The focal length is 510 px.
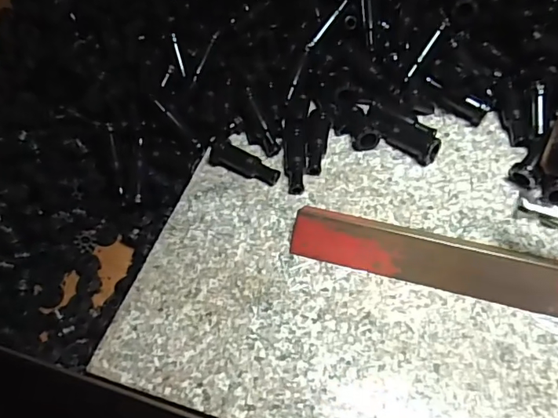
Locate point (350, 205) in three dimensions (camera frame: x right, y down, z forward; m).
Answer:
(0.061, -0.003, 0.443)

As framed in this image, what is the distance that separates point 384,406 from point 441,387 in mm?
41

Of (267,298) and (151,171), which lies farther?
(151,171)

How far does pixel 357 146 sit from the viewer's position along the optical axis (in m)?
0.48

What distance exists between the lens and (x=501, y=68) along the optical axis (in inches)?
19.69

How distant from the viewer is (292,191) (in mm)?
450

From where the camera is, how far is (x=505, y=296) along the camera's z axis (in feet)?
1.26

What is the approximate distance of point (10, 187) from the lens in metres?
0.43

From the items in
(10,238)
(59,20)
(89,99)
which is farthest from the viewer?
(59,20)

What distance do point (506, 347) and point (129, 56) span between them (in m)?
0.41

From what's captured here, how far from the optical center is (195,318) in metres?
0.38

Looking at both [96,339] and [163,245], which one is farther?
[163,245]

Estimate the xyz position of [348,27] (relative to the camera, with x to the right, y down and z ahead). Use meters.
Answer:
(0.071, -0.187, 0.524)

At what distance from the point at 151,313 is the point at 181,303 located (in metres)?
0.02

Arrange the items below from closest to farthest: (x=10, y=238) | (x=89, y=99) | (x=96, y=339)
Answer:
(x=96, y=339), (x=10, y=238), (x=89, y=99)

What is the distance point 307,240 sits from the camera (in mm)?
410

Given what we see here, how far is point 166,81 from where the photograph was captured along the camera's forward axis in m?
0.49

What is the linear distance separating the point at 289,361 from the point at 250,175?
17.5 cm

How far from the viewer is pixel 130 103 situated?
0.48m

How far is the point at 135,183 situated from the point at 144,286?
0.342ft

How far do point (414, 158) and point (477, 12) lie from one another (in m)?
0.16

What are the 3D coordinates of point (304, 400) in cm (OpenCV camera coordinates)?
(1.6, 12.7, 34.4)

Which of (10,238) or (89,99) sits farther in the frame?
(89,99)
